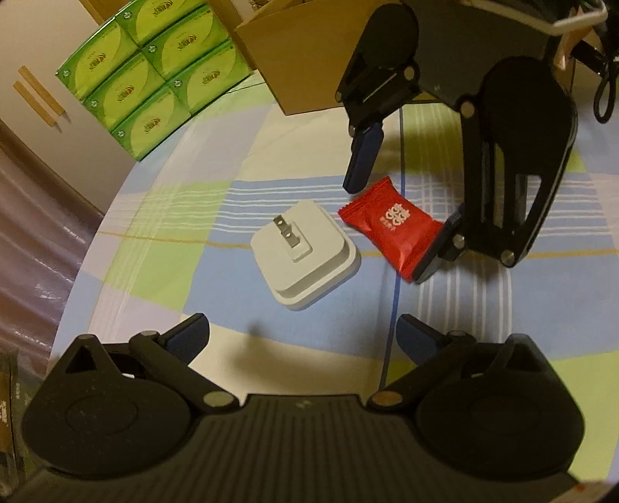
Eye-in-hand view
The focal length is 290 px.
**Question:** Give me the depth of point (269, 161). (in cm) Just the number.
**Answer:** 28.0

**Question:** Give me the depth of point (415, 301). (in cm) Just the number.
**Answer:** 15.8

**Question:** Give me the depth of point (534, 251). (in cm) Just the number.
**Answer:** 13.8

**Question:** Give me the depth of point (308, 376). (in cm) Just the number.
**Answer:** 16.0

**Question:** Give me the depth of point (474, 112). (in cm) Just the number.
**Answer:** 9.0

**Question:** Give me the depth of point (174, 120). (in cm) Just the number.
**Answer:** 42.7

